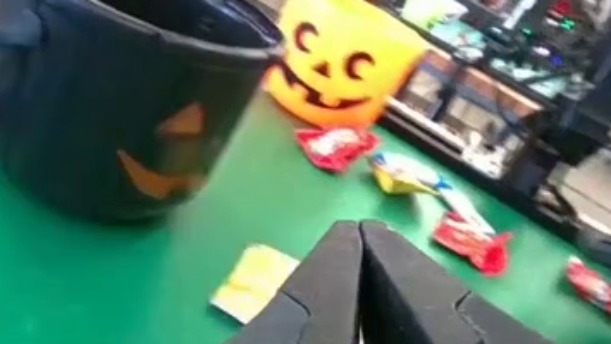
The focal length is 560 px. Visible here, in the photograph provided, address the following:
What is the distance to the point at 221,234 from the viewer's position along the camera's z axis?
0.39 metres

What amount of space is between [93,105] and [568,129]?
0.58m

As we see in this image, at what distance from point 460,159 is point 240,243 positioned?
45.2 centimetres

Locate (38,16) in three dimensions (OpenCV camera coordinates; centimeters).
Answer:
(-12.3, -7.2, 25.6)

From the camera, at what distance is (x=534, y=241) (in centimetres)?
65.1

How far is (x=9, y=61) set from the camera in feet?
0.91

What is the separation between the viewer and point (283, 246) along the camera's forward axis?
409 millimetres

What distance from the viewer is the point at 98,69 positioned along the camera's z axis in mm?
264

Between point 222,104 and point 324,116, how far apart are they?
1.086ft

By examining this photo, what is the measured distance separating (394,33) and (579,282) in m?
0.36

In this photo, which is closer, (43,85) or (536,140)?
(43,85)

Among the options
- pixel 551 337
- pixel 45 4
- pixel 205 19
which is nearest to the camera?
pixel 45 4

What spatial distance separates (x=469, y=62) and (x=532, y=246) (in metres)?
1.25

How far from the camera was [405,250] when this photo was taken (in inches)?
3.57

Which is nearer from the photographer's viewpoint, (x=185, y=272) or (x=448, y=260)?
(x=185, y=272)

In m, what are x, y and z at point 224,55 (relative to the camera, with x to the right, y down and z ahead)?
(-0.040, -0.058, 0.277)

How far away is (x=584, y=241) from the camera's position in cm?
69.2

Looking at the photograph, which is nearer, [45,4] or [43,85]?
[45,4]

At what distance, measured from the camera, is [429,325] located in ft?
0.21

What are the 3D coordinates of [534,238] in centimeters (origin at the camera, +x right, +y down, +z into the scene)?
(27.3, 7.9, 66.2)

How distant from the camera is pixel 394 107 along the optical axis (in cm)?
82.9

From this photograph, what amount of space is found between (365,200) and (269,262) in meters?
0.19

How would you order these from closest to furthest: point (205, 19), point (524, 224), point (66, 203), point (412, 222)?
point (66, 203), point (205, 19), point (412, 222), point (524, 224)
